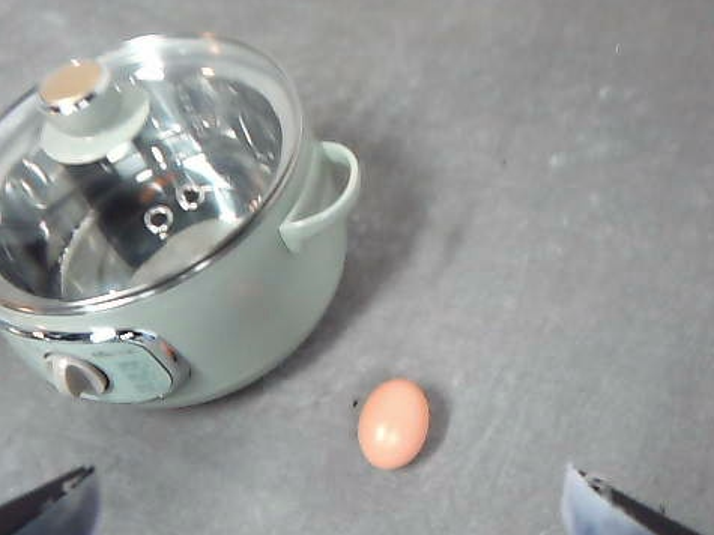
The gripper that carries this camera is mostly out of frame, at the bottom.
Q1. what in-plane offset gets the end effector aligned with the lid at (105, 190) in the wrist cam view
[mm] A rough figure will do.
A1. left 178, up 3

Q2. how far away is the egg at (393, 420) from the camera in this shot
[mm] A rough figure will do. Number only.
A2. 404

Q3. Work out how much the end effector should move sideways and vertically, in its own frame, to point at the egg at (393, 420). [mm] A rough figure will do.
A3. right 27, down 111

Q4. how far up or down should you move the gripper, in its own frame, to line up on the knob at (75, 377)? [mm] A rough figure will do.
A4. down 89

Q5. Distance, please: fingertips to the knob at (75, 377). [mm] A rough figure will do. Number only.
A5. 329

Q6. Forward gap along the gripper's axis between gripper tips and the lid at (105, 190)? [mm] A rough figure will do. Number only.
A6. 409

